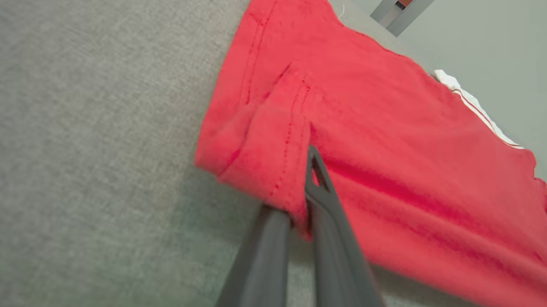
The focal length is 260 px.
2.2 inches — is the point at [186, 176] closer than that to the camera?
no

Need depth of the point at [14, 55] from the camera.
4.2 inches

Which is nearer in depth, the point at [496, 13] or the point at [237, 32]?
the point at [237, 32]

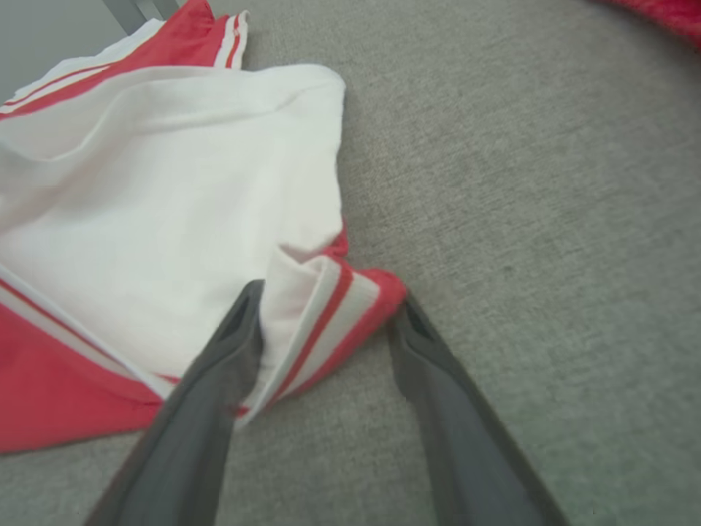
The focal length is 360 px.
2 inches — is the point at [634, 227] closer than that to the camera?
no

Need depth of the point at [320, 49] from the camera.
6.6 inches

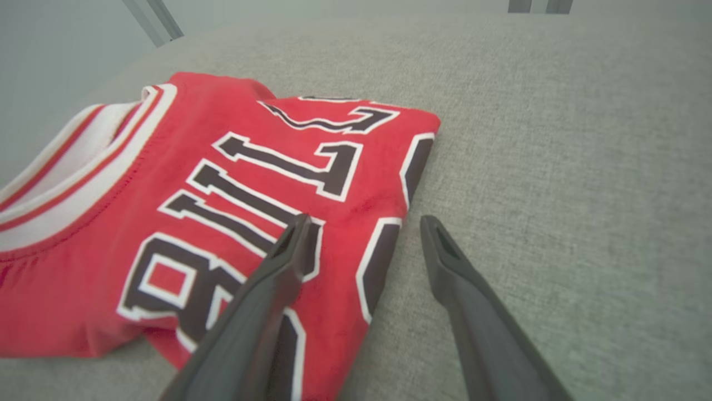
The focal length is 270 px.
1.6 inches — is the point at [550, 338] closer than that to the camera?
no

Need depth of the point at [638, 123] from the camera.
5.5 inches

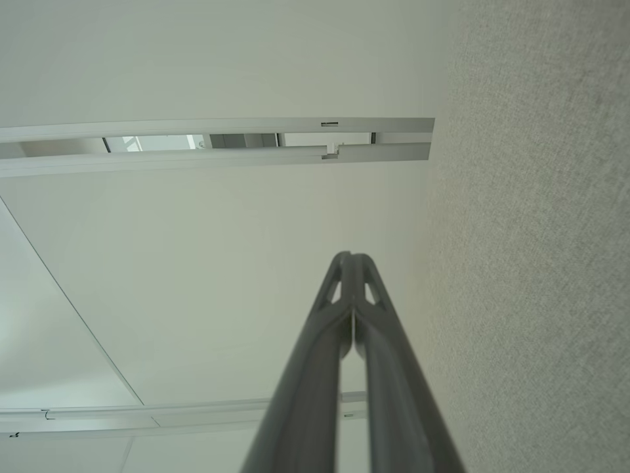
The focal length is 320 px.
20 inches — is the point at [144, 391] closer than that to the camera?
no

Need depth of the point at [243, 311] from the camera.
37.3 inches

